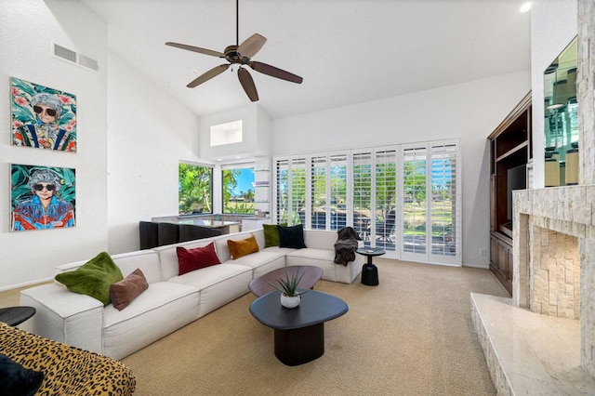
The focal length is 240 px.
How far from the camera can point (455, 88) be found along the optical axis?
4484 mm

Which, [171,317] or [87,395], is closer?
[87,395]

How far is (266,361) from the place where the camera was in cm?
188

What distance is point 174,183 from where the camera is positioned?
609 cm

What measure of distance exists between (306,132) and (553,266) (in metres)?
4.99

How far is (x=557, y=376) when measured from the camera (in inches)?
54.4

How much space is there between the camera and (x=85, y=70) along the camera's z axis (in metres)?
4.00

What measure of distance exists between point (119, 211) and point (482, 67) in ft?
24.0

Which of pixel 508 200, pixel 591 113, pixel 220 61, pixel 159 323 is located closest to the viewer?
pixel 591 113

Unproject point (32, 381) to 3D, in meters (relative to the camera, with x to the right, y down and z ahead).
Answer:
(-1.08, 0.75, 0.97)

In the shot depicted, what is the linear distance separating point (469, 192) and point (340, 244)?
277 centimetres

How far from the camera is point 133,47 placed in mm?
4613

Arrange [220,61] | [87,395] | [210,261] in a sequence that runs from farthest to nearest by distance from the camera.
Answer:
[220,61]
[210,261]
[87,395]

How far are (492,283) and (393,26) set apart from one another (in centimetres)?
398

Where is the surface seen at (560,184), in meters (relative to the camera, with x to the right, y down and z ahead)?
(2.00, -0.10, 1.82)

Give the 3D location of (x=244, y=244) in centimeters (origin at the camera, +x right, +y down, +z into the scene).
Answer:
(-82, 71, 367)

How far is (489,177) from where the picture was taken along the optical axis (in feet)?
14.0

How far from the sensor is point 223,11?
3.49 m

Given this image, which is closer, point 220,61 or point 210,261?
point 210,261

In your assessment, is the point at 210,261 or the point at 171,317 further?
the point at 210,261

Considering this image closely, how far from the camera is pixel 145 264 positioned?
8.40ft

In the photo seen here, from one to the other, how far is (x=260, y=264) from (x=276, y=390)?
5.99ft

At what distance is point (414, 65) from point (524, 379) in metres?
4.37
